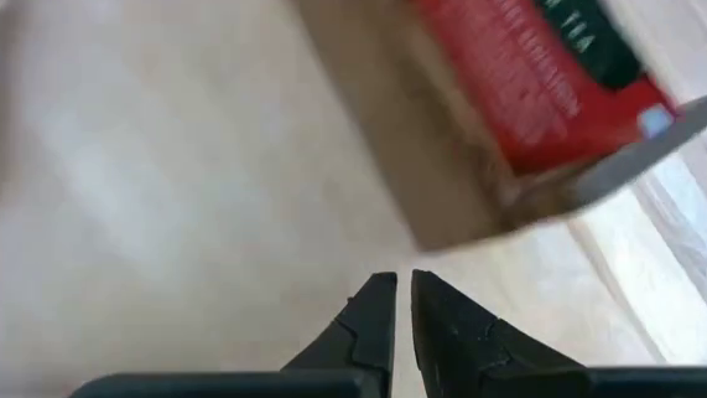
(1) please estimate depth for the spot at pixel (x=403, y=194)
(Unit: cm) Roughly is fine. Use a full sentence.
Solution: Along the camera's viewing axis, the spot at pixel (x=403, y=194) is 15 cm out.
(2) Work out how far the spot at pixel (x=391, y=296) is from the camera's viewpoint. (Unit: cm) Roughly is fine. Use a full sentence.
Solution: The camera's distance to the spot at pixel (x=391, y=296) comes out to 9 cm.
(3) how far between the spot at pixel (x=391, y=296) and the spot at pixel (x=358, y=77)
(Unit: cm) Roughly is fine. Use a full sentence.
Solution: The actual distance between the spot at pixel (x=391, y=296) and the spot at pixel (x=358, y=77) is close to 10 cm.
